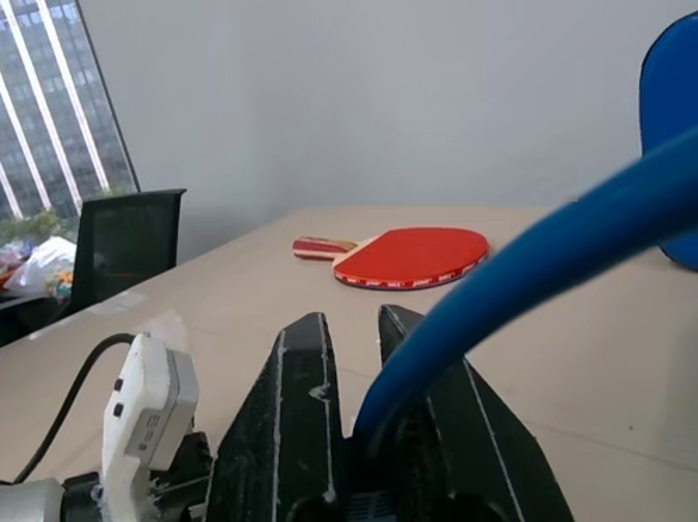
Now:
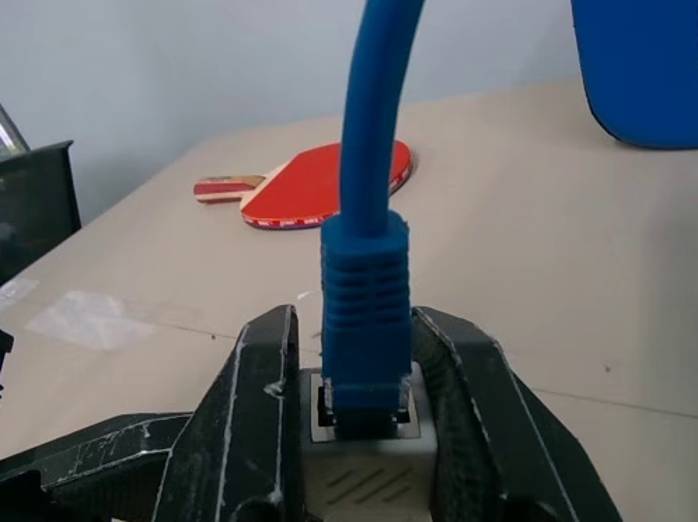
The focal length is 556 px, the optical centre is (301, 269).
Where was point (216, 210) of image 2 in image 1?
[310, 265]
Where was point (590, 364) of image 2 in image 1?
[617, 422]
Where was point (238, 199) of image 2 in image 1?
[331, 259]
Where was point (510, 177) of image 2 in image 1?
hidden
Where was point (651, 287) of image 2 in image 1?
[678, 375]
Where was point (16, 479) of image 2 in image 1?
moved
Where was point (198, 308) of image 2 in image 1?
hidden
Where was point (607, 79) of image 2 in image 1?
hidden
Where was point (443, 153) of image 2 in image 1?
hidden
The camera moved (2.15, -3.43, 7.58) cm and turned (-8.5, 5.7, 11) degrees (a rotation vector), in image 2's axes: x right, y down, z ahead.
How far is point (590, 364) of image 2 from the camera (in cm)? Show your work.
Same point in image 1: (617, 422)
Lens distortion: small
Without the rotation = (617, 422) rotated by (8.5, -5.7, -11) degrees = (556, 278)
Shift in y = 278 - 364 = -86 px
Pixels from centre = 278 - 269 = 9 px
Depth = (focal length * move down - pixels from centre * move ahead) / shift = (556 * (-3.43) - 9 * 7.58) / (-86) = (-1907.08 - 68.22) / (-86) = -1975.3 / (-86) = 23.0 cm
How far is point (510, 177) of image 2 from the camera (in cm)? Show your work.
Same point in image 1: hidden, so can't triangulate
Depth by eye ≈ 38.9 cm
